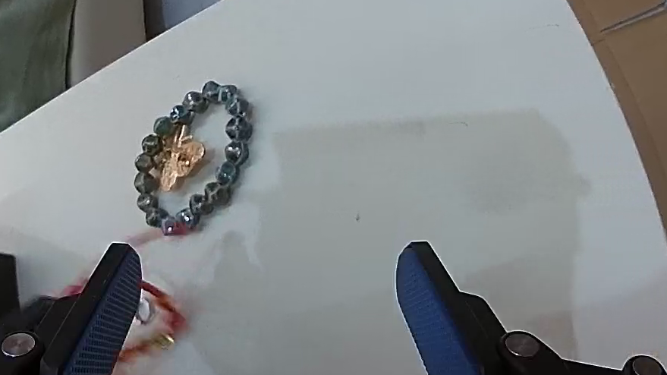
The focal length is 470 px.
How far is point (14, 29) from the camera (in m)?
0.498
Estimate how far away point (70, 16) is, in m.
0.612
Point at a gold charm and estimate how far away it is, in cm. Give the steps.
Pixel: (184, 152)
Edges: (159, 188), (193, 138)
Span in pixels = sqrt((193 - 159)**2 + (188 - 138)**2) = 60 px
Physical span ~ 2.9 cm
Distance = focal length * physical span / span in pixels = 470 * 2.9 / 60 = 22.7 cm
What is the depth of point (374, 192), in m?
0.168
